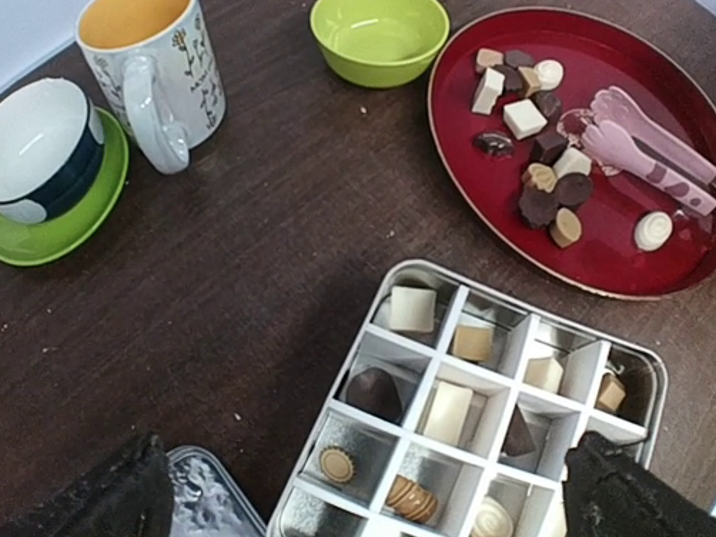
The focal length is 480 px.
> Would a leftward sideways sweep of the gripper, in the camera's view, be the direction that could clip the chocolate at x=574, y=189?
no
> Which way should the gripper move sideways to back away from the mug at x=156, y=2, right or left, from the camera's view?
right
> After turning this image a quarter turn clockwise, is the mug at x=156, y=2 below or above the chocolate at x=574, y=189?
above
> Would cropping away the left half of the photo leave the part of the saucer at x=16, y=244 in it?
no
